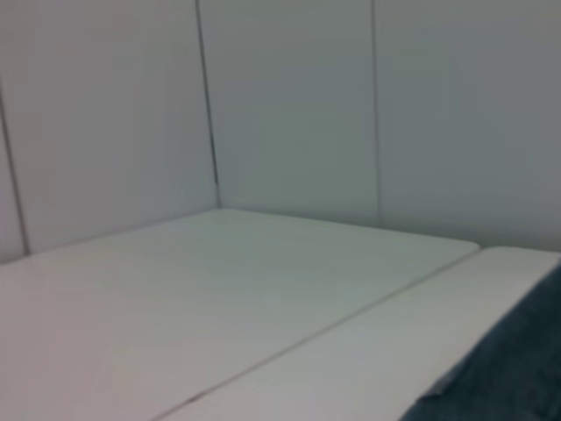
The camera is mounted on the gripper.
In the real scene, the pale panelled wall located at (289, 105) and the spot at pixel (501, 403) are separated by 68cm, point to point.
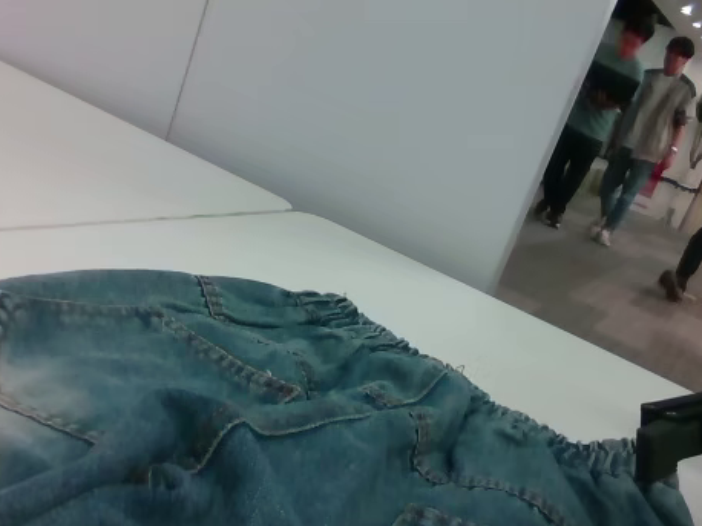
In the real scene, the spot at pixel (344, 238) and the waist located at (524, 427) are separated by 36cm, point to point.
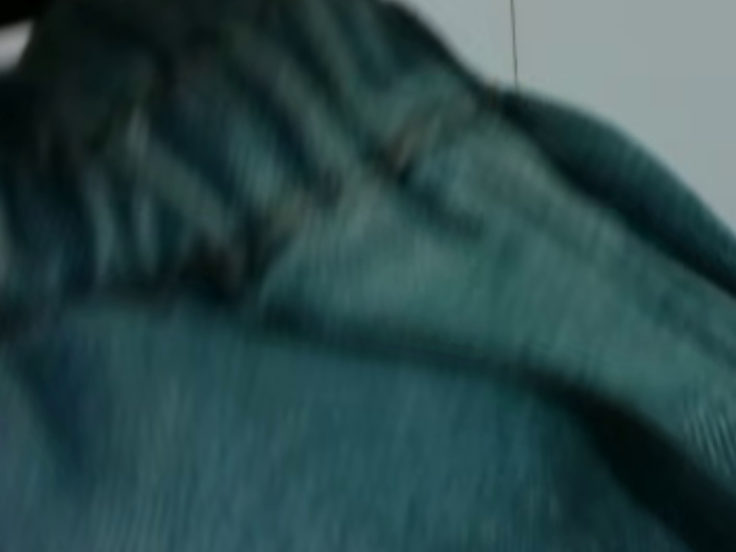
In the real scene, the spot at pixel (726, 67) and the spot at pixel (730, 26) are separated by 2cm, point to point.
